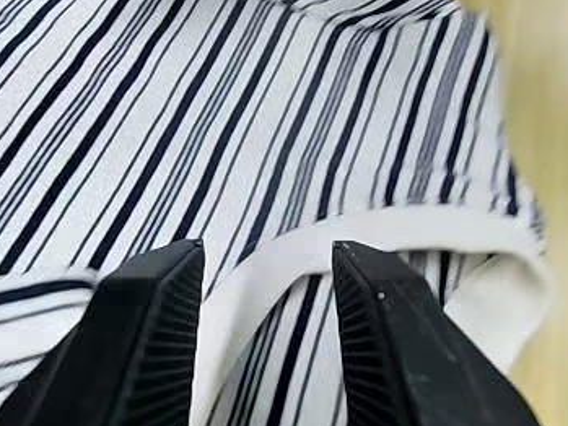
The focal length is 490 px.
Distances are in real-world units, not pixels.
The spot at [484, 283] and the spot at [497, 259] sit about 0.9 centimetres from each other.
The spot at [497, 259] lies at roughly 14.4 centimetres from the camera.
Measured from the camera, the spot at [492, 312] sits behind the spot at [7, 417] by 8.0 centimetres.
